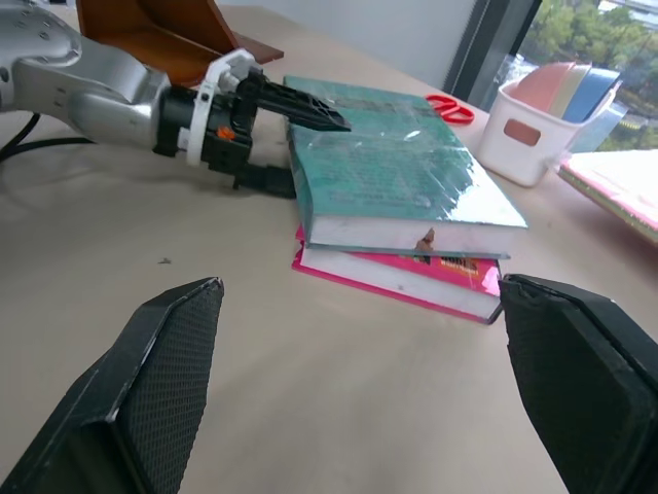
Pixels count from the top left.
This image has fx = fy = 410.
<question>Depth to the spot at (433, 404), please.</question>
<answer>That's 21.7 centimeters.</answer>
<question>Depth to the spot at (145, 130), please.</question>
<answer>That's 26.2 centimeters.</answer>
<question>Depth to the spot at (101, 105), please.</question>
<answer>That's 24.9 centimeters.</answer>
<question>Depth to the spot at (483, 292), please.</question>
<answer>That's 26.7 centimeters.</answer>
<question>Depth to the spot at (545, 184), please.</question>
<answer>That's 46.1 centimeters.</answer>
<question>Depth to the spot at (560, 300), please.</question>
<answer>That's 7.6 centimeters.</answer>
